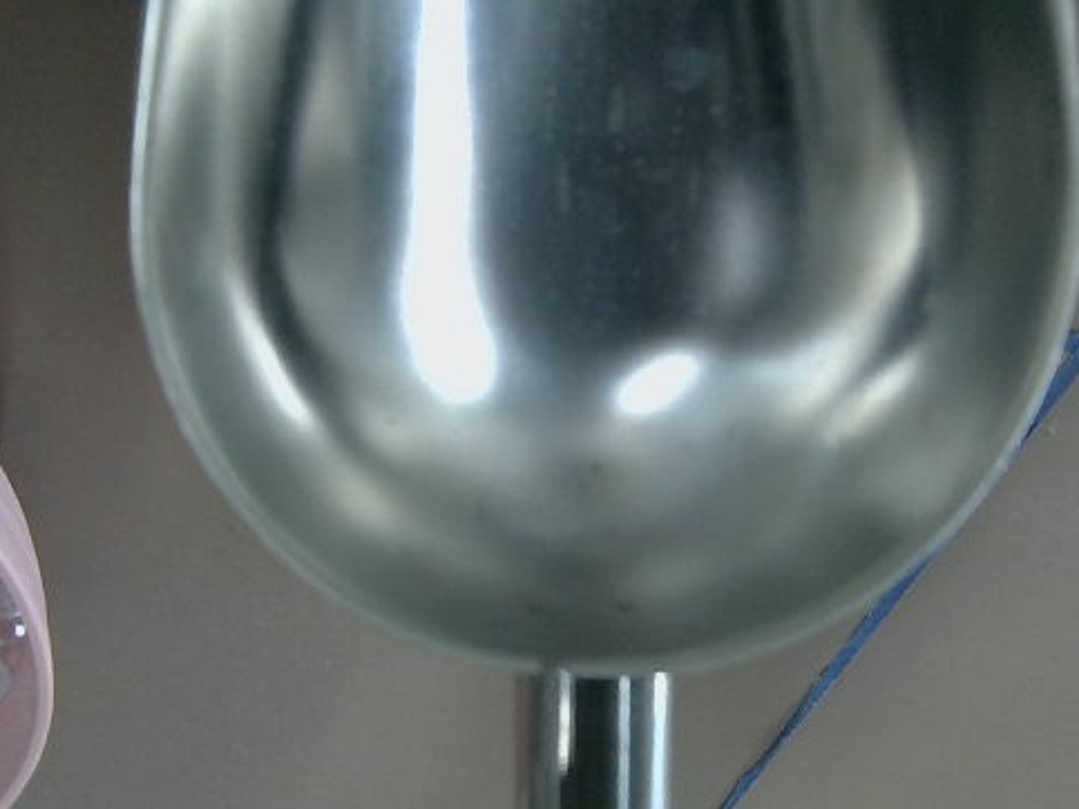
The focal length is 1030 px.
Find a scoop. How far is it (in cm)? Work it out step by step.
Position in the image: (602, 320)
Edges: (166, 387), (1044, 387)
Size in the image = 1044 - 166 = 878 px
Real size ≈ 11.7 cm
Depth = focal length × real size / size in the image = 1030 × 11.7 / 878 = 13.7 cm
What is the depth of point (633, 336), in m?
0.135
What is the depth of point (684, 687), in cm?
47.1
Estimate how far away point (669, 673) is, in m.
0.110
